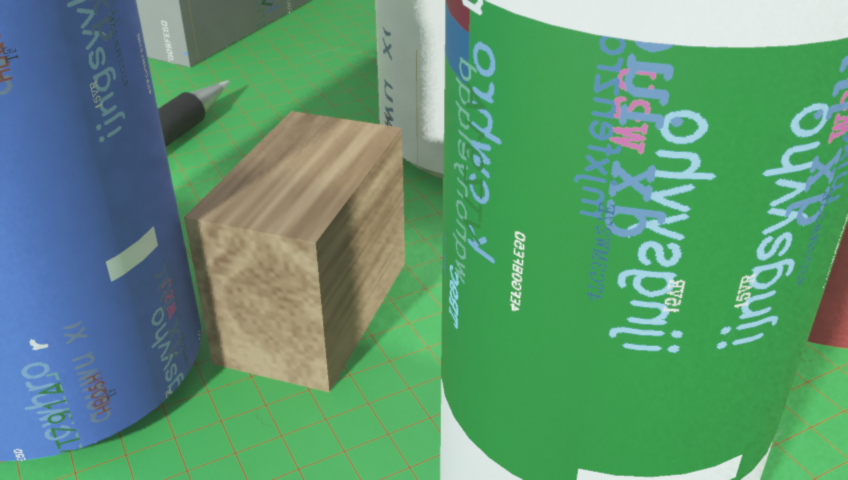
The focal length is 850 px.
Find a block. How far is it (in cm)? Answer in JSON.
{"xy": [300, 247], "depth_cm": 18.5}
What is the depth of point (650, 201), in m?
0.101
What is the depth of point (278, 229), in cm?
18.7
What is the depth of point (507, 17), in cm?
9.9
